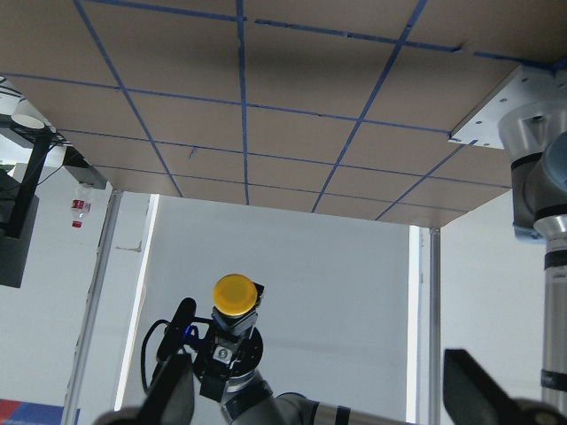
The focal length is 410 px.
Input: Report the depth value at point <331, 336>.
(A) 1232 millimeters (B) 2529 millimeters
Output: B
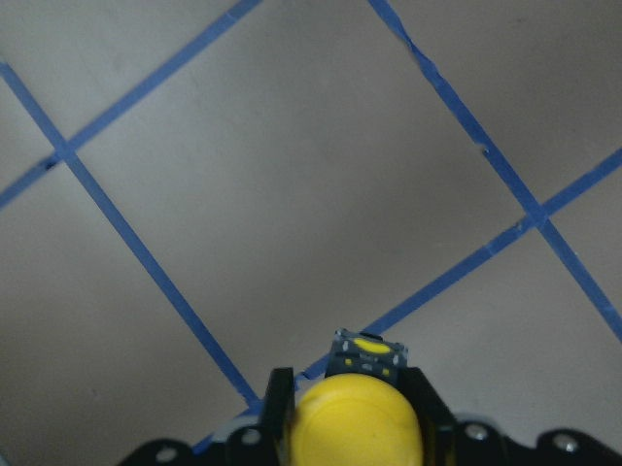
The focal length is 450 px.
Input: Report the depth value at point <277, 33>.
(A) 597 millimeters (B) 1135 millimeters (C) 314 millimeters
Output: C
